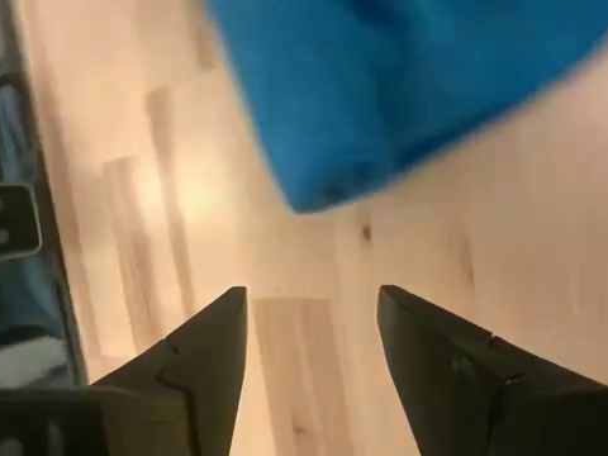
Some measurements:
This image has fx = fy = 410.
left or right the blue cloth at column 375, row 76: right
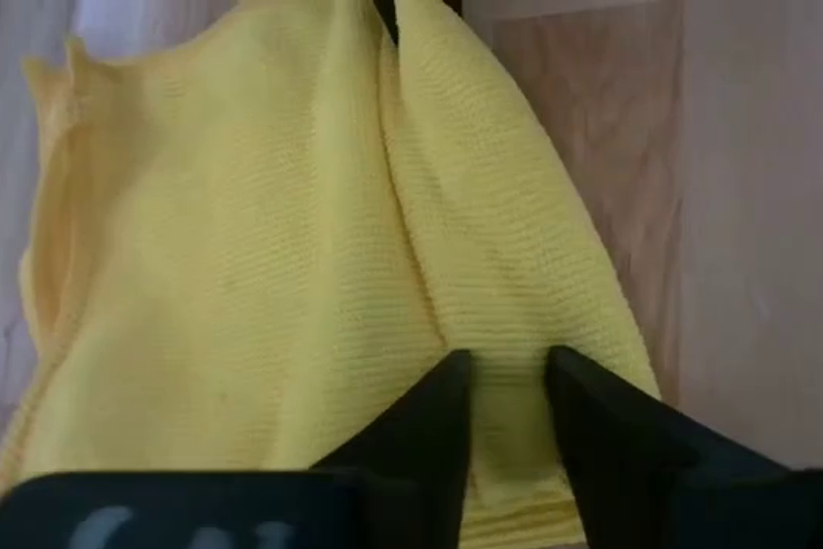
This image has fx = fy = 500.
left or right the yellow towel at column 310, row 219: left
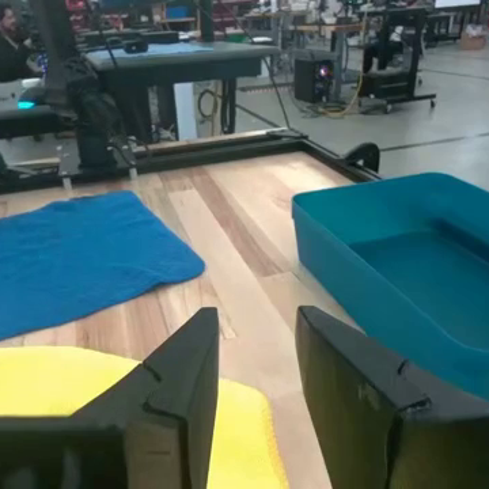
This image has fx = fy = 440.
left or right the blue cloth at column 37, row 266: left
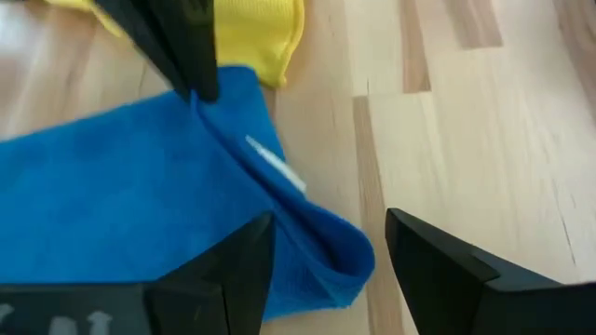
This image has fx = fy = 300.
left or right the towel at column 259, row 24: left
